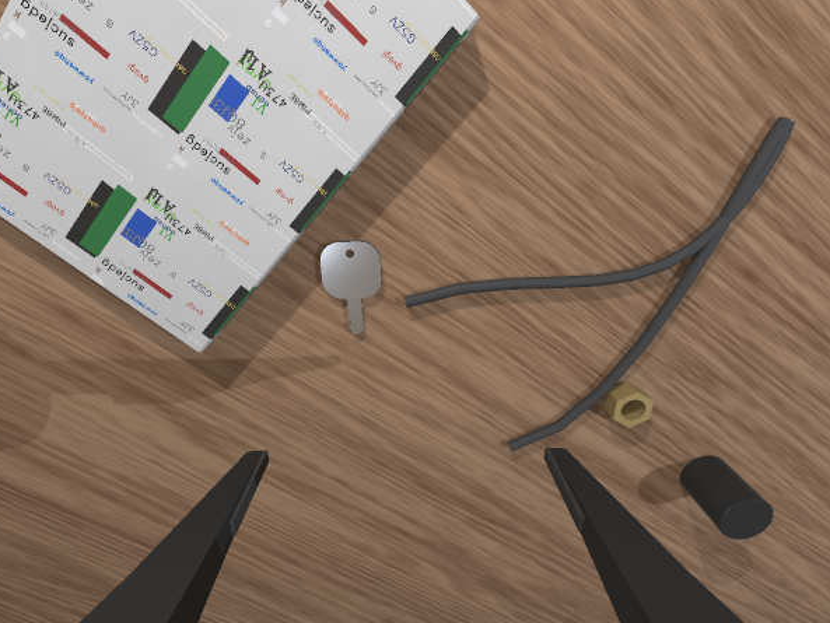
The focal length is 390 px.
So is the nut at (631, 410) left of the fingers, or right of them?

The answer is right.

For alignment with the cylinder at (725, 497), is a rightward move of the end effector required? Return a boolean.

true

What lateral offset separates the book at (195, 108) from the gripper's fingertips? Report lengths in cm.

Should be 8.1 cm to the left.

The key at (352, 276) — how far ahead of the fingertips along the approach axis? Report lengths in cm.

About 7.5 cm, forward only.

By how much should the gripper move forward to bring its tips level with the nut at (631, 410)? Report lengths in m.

Something like 0.078 m.

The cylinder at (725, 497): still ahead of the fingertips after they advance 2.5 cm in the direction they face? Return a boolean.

true

